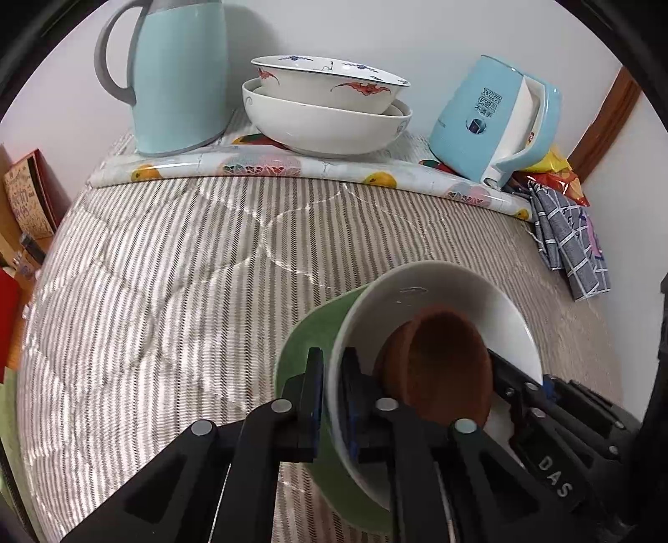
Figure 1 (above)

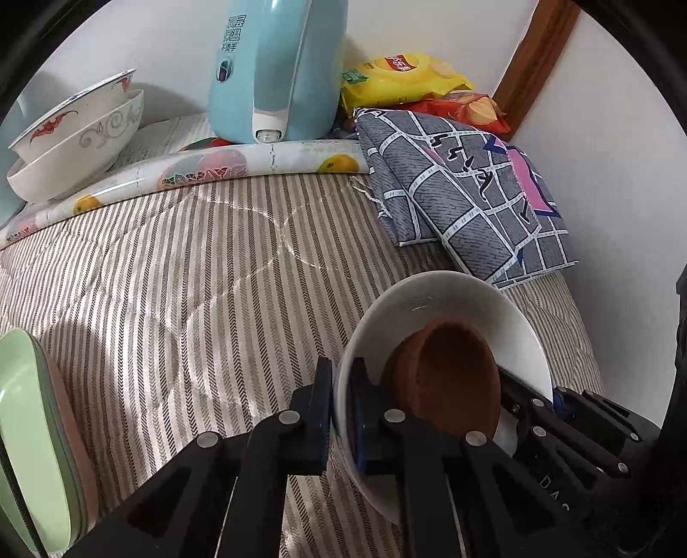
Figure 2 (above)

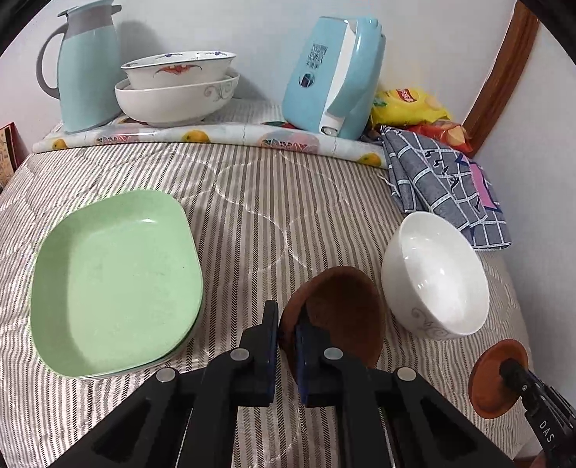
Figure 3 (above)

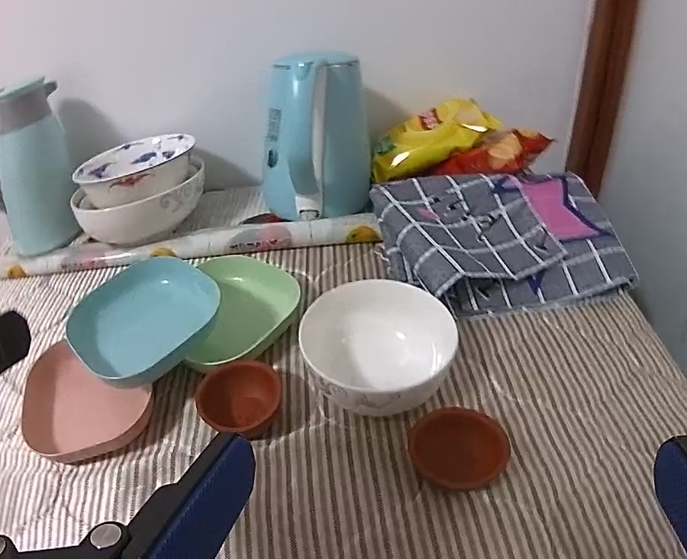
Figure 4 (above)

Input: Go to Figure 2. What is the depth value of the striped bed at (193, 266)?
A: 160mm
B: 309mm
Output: A: 160mm
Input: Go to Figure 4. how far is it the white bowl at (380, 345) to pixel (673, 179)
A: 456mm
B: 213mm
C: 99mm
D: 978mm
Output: A: 456mm
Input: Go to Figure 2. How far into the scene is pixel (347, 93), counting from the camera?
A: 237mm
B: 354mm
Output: A: 237mm
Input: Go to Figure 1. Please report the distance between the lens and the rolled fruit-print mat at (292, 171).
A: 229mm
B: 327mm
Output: A: 229mm
